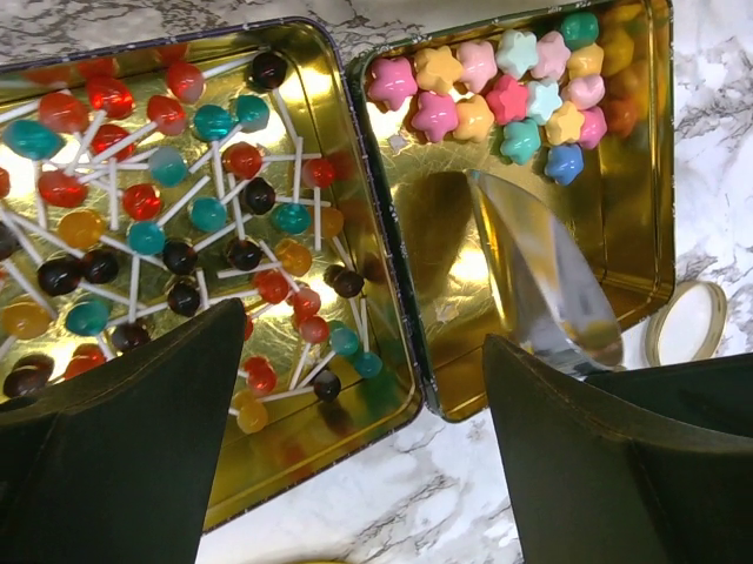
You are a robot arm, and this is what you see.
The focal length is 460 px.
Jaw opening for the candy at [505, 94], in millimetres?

21

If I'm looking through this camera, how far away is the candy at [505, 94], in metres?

0.231

